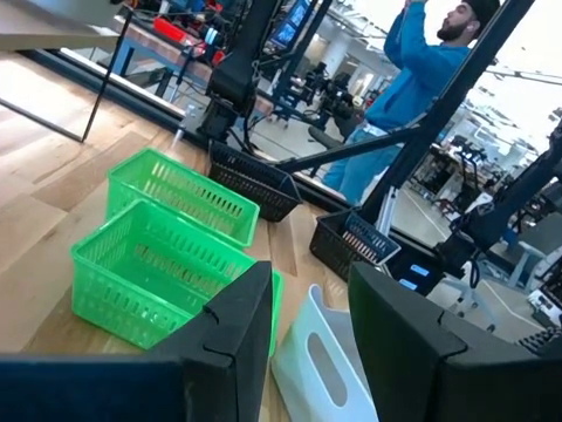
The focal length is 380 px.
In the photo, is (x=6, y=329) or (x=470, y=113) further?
(x=470, y=113)

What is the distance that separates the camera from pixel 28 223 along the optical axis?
0.33 metres

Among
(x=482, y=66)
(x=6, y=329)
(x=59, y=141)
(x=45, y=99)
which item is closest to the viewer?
(x=6, y=329)

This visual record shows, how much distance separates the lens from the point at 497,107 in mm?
3734

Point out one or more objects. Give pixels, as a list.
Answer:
- person (419, 70)

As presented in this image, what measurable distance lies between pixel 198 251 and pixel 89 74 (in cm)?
51.0

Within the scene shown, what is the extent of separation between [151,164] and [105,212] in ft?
0.29

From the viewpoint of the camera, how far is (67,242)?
0.34 metres

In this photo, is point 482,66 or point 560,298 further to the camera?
point 560,298

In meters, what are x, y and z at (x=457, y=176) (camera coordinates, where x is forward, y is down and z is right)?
(3.922, -0.359, 1.832)

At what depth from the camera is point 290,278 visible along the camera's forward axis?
48.9 cm

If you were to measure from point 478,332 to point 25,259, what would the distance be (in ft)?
1.09

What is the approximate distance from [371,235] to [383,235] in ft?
0.07

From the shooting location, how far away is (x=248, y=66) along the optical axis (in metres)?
0.69

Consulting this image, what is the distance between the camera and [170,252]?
0.36 metres

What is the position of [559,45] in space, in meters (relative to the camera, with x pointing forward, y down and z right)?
(3.359, -1.484, 2.491)

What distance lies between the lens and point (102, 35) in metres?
0.40

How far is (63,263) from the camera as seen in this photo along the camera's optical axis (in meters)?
0.31
